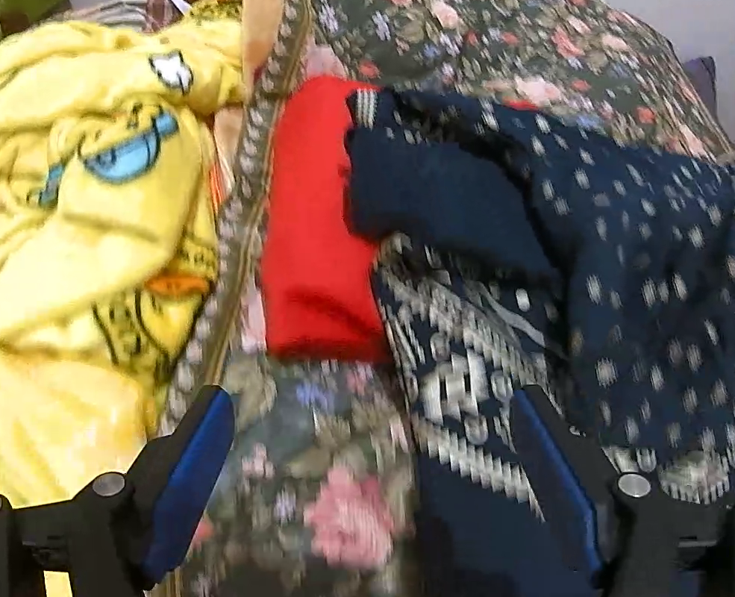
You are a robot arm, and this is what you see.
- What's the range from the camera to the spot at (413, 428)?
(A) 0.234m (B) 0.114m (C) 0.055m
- A
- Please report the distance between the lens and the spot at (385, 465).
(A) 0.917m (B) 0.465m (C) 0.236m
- C
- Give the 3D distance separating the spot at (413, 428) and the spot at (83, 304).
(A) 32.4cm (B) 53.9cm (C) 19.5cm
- C
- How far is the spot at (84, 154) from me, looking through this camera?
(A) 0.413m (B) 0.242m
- B
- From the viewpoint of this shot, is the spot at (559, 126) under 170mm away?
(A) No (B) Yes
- A
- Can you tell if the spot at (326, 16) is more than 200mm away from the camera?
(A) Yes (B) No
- A
